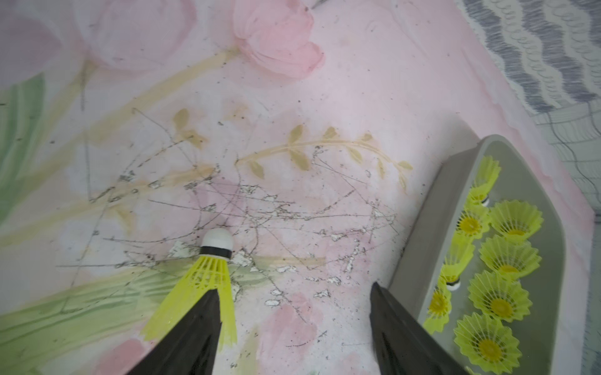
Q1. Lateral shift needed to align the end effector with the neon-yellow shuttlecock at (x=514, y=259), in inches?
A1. Estimate: 13.2 in to the right.

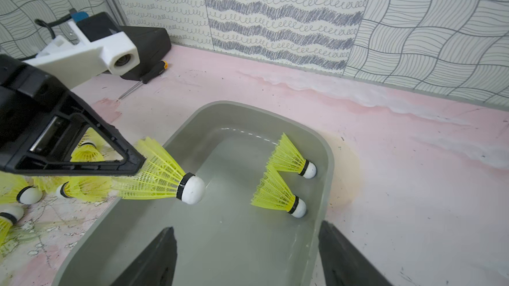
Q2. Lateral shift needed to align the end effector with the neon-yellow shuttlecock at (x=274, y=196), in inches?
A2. Estimate: 1.5 in to the right.

